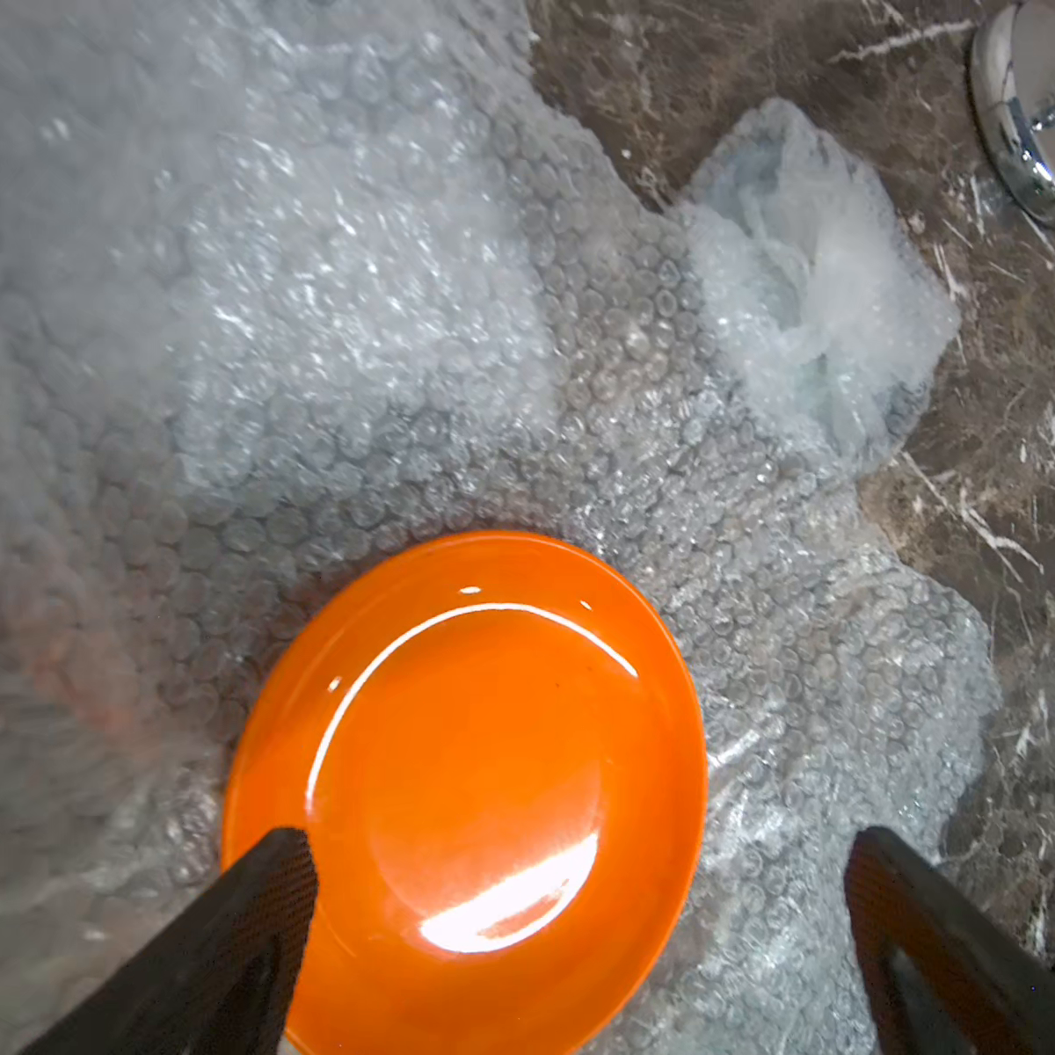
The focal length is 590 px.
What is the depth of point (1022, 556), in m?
0.35
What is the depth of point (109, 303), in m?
0.15
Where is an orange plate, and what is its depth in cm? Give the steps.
Position in the image: (474, 738)
Edges: (228, 793), (706, 793)
Span in pixels = 706 − 228 = 478 px
True span ≈ 15.3 cm
Depth = focal length × true span ÷ span in pixels = 590 × 15.3 ÷ 478 = 18.9 cm
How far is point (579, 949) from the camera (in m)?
0.20
